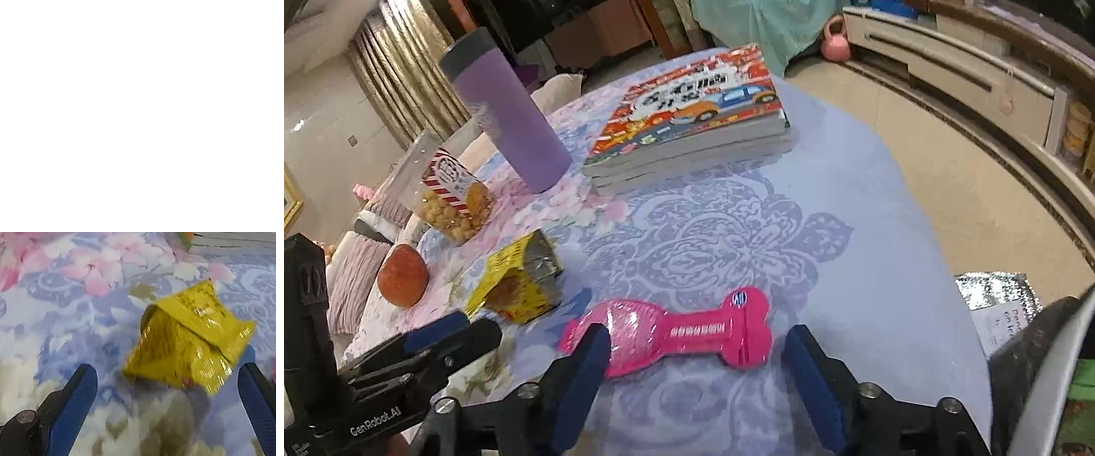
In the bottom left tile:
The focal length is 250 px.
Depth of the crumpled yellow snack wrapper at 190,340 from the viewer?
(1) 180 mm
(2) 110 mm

(2)

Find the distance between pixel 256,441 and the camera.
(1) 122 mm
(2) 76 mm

(1)

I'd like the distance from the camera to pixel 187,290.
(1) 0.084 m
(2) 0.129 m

(2)

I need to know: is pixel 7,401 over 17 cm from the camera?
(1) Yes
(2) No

(2)

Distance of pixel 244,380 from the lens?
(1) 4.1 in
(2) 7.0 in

(1)

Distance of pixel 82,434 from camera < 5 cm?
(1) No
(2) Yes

(1)

